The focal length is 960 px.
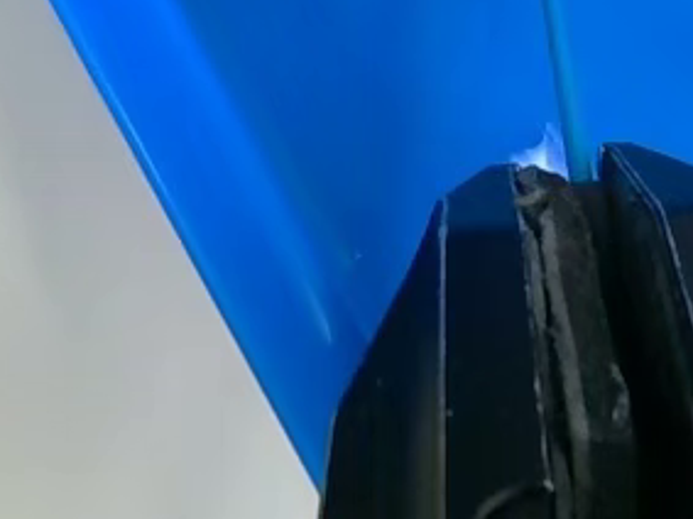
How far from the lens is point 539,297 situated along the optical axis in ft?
0.227

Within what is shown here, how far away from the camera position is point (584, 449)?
6.1 cm

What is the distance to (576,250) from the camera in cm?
7.4

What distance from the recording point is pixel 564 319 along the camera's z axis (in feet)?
0.224

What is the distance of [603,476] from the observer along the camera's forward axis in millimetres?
62

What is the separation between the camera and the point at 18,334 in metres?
0.171

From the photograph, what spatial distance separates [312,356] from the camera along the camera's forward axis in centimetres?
8.9

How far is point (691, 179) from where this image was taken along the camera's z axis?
7.5cm

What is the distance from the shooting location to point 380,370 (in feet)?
0.209
